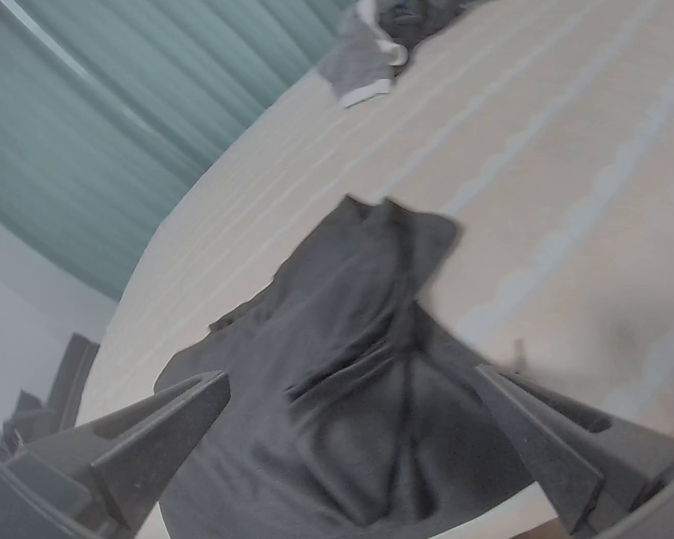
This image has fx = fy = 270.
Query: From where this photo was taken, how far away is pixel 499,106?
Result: 190 mm.
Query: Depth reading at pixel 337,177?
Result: 306 mm.
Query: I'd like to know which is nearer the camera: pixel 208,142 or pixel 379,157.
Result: Pixel 379,157.
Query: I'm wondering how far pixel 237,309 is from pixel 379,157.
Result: 221 mm.
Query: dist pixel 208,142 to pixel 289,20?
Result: 879 mm.
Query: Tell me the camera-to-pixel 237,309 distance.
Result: 269 mm.
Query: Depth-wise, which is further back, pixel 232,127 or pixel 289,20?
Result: Pixel 232,127.
